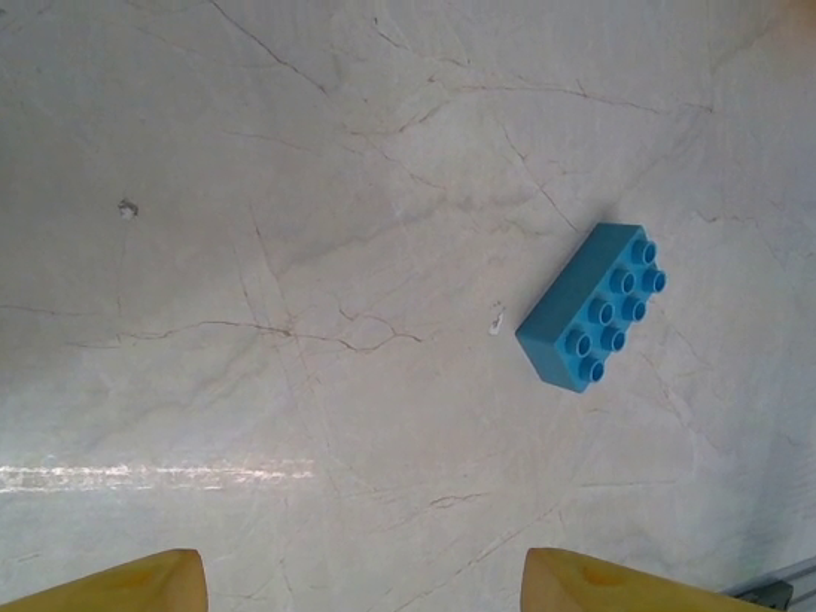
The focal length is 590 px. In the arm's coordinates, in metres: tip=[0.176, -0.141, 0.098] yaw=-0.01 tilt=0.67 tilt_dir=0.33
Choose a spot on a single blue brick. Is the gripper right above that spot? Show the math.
Single blue brick: at (593, 306)
Going straight down, the gripper lands at: (176, 429)
Offset right in the picture: about 0.151 m
Offset up in the picture: about 0.023 m
Picture right, in the arm's axes = (cos(yaw), sin(yaw)) = (cos(-0.01), sin(-0.01)) = (1.000, -0.010)
Picture up, in the arm's axes = (-sin(yaw), cos(yaw)) = (0.010, 1.000)
Move = offset right * picture right + offset up * picture up = 0.151 * (1.000, -0.010) + 0.023 * (0.010, 1.000) = (0.151, 0.021) m
Goal = tip + move = (0.176, -0.141) + (0.151, 0.021) = (0.327, -0.120) m
Length of the move = sqrt(0.151^2 + 0.021^2) = 0.152 m
Lined up (within 0.02 m)? 0.152 >= 0.02, so no
